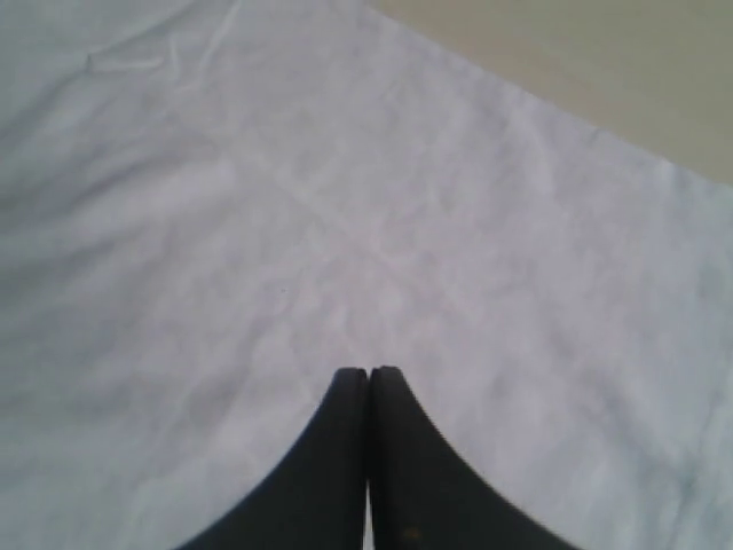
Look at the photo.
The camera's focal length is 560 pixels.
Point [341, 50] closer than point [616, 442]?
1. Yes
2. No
2
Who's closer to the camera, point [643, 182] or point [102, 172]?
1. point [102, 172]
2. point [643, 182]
1
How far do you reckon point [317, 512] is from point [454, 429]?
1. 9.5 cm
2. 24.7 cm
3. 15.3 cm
3
